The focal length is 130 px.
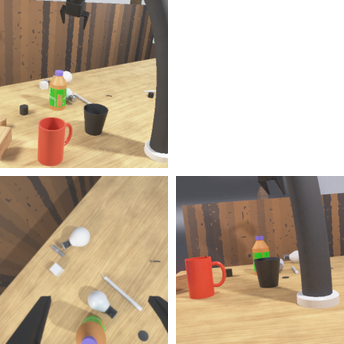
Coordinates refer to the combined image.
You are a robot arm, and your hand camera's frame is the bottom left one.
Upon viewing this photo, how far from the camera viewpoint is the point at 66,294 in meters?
0.392

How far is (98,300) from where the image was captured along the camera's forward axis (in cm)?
32.8

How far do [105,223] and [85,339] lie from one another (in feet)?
1.105

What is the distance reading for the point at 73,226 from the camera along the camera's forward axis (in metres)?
0.443

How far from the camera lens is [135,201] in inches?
17.20

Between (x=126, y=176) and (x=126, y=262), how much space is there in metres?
0.311

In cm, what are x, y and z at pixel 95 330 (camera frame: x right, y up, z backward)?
(2.2, -13.9, -25.7)

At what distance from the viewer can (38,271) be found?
1.375 feet

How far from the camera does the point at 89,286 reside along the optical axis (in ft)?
1.279

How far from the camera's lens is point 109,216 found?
435 mm

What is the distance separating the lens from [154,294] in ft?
1.196

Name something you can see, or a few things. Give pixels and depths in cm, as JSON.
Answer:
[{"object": "pencil", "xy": [122, 293], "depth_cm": 36.5}, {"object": "bolt", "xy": [155, 261], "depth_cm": 38.0}, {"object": "bulb", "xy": [101, 303], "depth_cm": 32.9}, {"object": "battery", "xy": [58, 250], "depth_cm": 41.3}, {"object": "bottle", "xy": [91, 331], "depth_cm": 25.4}, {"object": "block", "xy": [56, 270], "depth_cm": 38.5}]

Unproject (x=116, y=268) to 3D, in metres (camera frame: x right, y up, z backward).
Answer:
(0.096, -0.025, -0.393)
